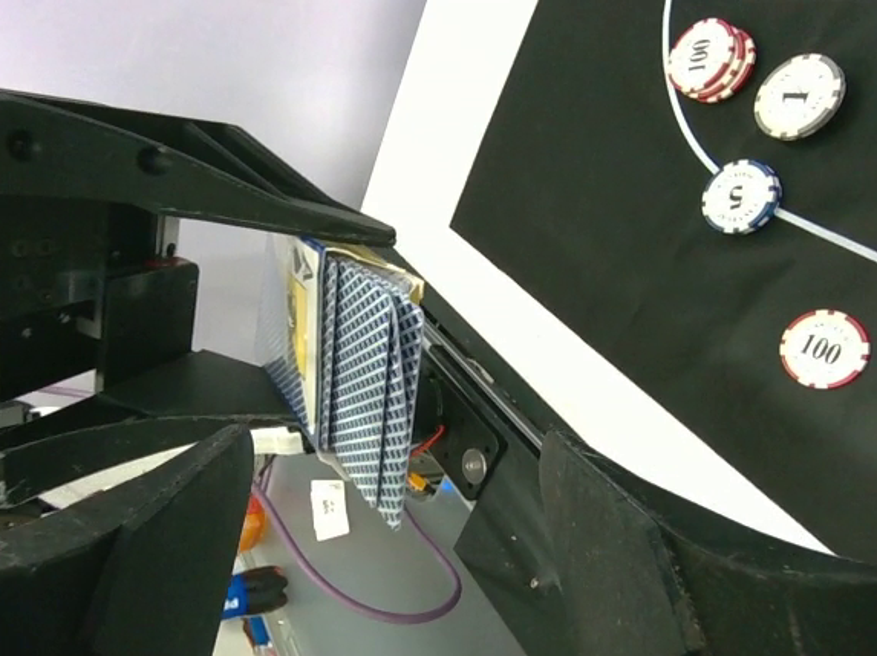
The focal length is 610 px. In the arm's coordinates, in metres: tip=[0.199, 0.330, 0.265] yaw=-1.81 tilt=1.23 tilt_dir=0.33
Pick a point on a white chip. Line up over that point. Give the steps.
White chip: at (825, 347)
Where the gripper would land: (396, 440)
Error right in the image ≈ -0.007 m, ignoring height (the point only appears right of the landing spot because of the viewpoint)
Error up in the image ≈ 0.036 m
Image right, in the arm's axes = (cos(yaw), sin(yaw)) = (cos(-1.81), sin(-1.81)) = (-0.237, -0.972)
Image up, in the arm's axes = (-sin(yaw), cos(yaw)) = (0.972, -0.237)
Move = error right * image right + error up * image up = -0.007 * (-0.237, -0.972) + 0.036 * (0.972, -0.237) = (0.037, -0.002) m
Goal = tip + move = (0.199, 0.330) + (0.037, -0.002) = (0.236, 0.328) m
Length of the move = sqrt(0.037^2 + (-0.002)^2) = 0.037 m
Lined up before the move (within 0.02 m)? 0.037 >= 0.02, so no
